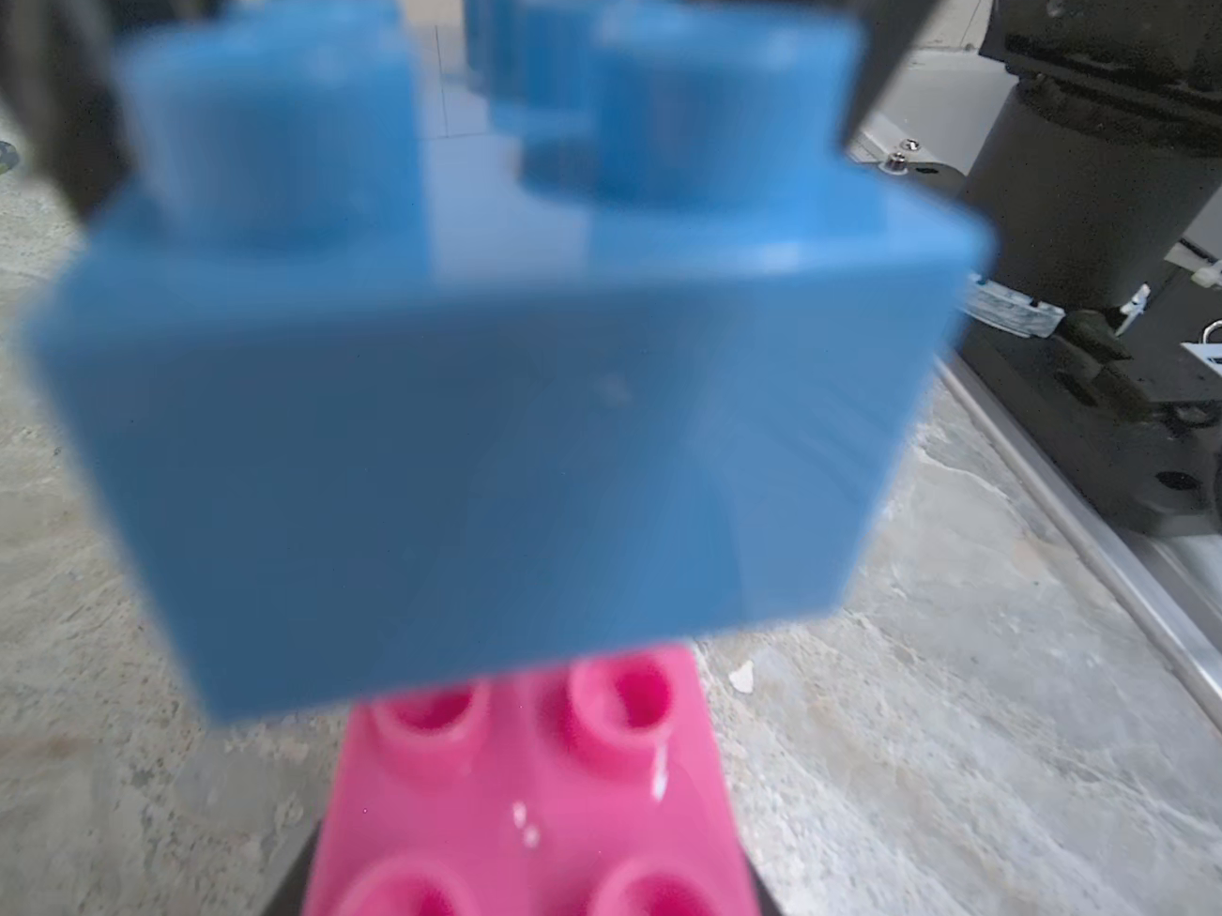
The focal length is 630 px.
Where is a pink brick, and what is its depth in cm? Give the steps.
Location: (529, 795)
Endpoints: (333, 789), (725, 789)
Size in the image = 725 − 333 = 392 px
Actual size ≈ 2.6 cm
Distance = focal length × actual size / size in the image = 630 × 2.6 / 392 = 4.2 cm
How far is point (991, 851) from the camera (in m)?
0.113
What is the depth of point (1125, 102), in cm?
18.1
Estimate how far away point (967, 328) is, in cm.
20.9
